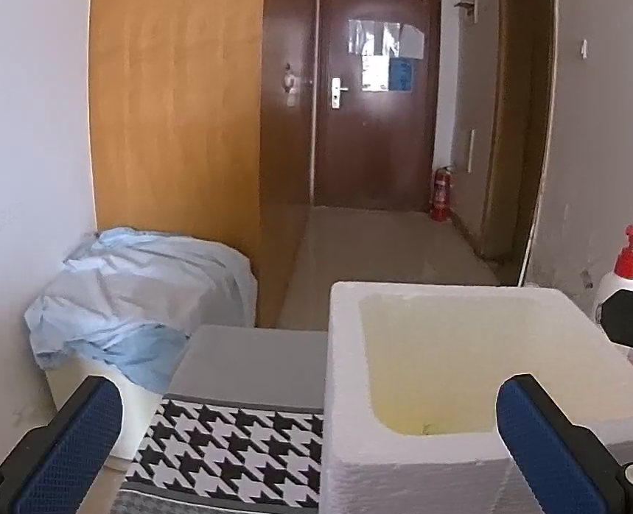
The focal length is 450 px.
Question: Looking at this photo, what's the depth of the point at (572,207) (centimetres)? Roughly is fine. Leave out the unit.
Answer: 172

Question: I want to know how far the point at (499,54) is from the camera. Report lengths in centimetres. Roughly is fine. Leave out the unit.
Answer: 246

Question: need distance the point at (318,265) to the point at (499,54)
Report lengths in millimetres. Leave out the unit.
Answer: 1750

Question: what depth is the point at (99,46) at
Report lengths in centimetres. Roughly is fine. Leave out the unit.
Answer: 124

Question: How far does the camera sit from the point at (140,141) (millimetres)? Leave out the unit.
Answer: 1358

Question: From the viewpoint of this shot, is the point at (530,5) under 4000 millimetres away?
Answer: Yes.

